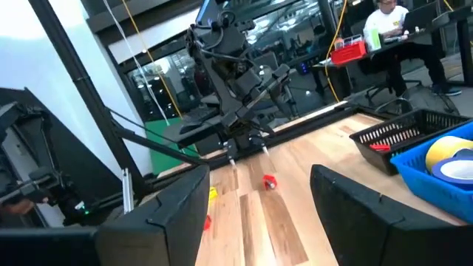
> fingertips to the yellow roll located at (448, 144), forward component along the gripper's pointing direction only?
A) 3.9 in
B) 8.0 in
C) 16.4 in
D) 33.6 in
B
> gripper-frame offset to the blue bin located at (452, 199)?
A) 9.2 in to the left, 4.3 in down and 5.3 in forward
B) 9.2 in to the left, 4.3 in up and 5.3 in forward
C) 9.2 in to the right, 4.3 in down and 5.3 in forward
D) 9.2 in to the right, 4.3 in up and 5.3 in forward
C
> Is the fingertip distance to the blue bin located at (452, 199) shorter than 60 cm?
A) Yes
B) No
A
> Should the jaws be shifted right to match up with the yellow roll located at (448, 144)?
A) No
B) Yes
B
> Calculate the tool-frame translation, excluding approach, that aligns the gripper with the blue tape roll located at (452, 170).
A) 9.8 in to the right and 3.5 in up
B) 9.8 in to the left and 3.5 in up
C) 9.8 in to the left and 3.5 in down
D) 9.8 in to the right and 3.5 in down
D
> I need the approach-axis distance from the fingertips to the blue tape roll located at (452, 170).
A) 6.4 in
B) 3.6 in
A
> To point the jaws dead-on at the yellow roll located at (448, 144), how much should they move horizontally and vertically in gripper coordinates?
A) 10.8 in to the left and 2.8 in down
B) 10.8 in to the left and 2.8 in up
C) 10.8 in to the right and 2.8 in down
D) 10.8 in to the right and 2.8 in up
C
